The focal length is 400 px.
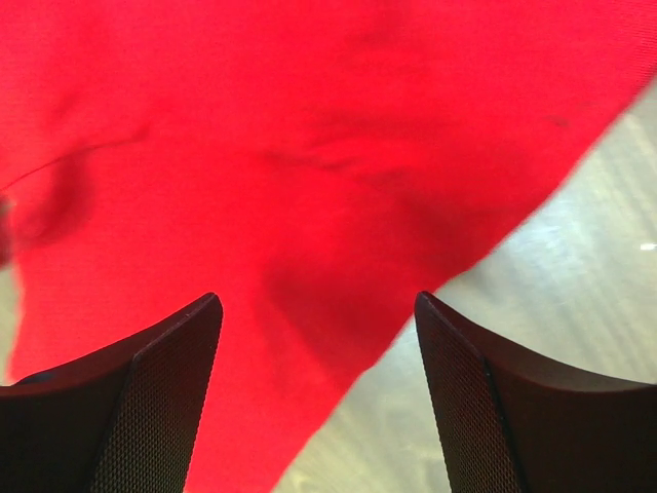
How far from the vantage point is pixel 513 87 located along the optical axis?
129mm

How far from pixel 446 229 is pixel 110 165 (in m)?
0.140

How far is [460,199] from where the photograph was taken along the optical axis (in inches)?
5.74

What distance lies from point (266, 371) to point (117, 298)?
0.080 metres

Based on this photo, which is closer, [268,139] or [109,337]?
[268,139]

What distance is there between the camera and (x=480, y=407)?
0.278 ft

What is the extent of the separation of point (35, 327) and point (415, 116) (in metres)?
0.219

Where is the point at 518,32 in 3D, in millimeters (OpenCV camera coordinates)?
(58, -67, 124)

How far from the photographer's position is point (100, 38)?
5.91 inches

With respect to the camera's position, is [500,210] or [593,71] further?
[500,210]

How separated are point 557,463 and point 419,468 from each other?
0.155m

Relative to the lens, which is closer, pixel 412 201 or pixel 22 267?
pixel 412 201

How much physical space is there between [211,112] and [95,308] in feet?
0.386

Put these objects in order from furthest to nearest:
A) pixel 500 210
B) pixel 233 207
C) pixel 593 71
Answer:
pixel 233 207
pixel 500 210
pixel 593 71

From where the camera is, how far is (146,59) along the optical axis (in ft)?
0.488

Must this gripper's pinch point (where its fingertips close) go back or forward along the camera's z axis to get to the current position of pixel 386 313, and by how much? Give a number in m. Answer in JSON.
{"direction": "forward", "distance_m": 0.020}

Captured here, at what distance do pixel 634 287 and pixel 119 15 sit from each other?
213 mm

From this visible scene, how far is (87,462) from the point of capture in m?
0.070

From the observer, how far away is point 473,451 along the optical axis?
8.9 centimetres

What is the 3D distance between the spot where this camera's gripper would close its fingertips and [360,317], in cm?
3.1

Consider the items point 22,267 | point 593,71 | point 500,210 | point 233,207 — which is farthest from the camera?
point 22,267

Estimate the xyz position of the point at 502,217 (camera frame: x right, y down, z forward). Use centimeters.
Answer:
(6.2, -1.1, 14.5)

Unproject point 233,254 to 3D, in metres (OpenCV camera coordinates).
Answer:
(-0.042, 0.002, 0.172)

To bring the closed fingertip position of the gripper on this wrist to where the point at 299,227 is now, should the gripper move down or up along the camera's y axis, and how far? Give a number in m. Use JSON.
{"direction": "up", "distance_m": 0.028}

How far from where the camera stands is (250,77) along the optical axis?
145 millimetres

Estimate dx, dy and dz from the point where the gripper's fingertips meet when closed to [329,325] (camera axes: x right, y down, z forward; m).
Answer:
(0.005, 0.014, 0.027)

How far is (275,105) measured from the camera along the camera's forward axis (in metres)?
0.146
